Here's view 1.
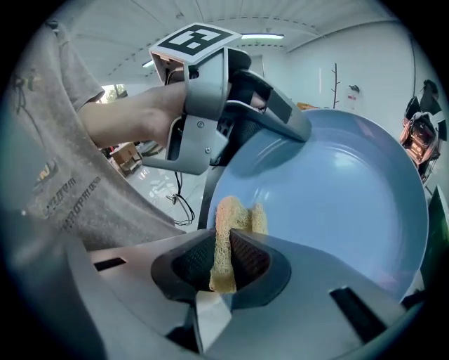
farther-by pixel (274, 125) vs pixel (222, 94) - 0.9 inches.
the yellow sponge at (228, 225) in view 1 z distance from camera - 3.2 inches.
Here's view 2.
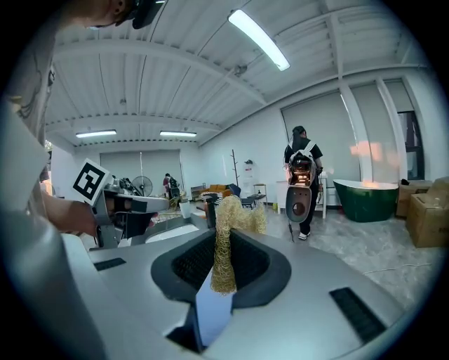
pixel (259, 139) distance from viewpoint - 112.6 inches.
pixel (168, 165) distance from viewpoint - 165.2 inches.
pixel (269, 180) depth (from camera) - 107.2 inches.
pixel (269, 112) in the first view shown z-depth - 3.8 inches.
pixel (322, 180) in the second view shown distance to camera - 58.3 inches.
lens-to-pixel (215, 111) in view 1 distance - 3.5 inches.
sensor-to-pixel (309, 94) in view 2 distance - 67.0 inches.
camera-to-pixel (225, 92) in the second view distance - 80.0 inches.
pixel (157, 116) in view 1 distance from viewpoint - 3.8 inches.
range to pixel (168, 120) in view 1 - 3.9 inches.
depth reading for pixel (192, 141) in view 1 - 3.9 inches.
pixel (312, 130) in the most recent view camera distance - 74.1 inches.
